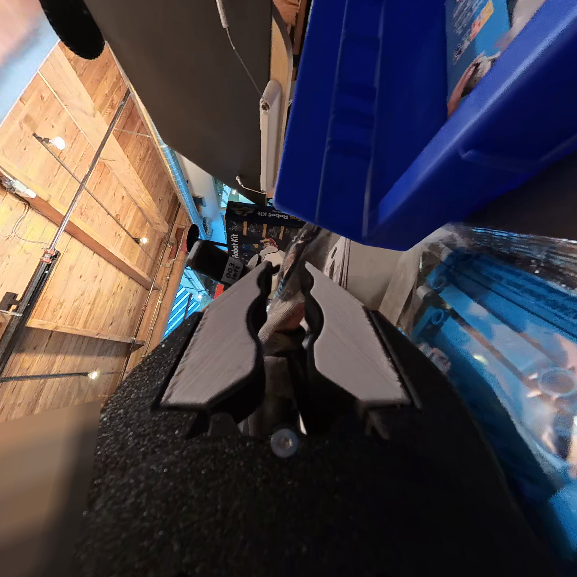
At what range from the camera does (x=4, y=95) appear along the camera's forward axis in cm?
134.1

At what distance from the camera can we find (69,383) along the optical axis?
3680 mm

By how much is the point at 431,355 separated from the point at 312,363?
6.0 cm

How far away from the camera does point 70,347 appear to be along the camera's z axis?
359.1cm

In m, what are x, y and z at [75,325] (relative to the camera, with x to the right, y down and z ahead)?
(-3.189, 0.552, 3.631)

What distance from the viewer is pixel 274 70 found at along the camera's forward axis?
0.25 meters

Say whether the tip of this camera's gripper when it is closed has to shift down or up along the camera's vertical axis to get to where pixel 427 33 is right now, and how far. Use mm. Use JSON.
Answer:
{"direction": "up", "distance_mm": 163}

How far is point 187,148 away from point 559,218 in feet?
1.97

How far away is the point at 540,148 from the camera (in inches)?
2.59

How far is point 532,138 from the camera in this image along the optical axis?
64 mm

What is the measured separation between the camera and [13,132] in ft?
7.68

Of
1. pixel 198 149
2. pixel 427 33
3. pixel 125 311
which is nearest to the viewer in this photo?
pixel 427 33

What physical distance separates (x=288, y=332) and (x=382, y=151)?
1.050 feet

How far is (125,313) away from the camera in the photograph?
4.86 m

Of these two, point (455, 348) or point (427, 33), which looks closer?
point (455, 348)

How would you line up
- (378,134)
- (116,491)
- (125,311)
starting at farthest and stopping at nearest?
(125,311)
(378,134)
(116,491)

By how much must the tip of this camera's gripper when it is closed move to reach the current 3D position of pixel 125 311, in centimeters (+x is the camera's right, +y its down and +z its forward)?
(-325.7, 46.9, 469.4)

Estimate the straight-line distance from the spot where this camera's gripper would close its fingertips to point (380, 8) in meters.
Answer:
0.20

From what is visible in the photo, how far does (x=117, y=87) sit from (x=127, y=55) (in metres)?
4.72

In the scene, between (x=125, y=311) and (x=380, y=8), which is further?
(x=125, y=311)

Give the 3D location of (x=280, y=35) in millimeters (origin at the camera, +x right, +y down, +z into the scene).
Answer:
(-7, -231, 221)

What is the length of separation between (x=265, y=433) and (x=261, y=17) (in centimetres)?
43.8

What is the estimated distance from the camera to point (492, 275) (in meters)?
0.09

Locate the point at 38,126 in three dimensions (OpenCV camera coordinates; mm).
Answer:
(-2660, -1720, 2573)

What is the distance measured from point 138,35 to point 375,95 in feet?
1.17

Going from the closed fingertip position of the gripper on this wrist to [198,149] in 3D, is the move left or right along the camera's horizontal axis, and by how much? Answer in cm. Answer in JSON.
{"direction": "left", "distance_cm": 18.3}
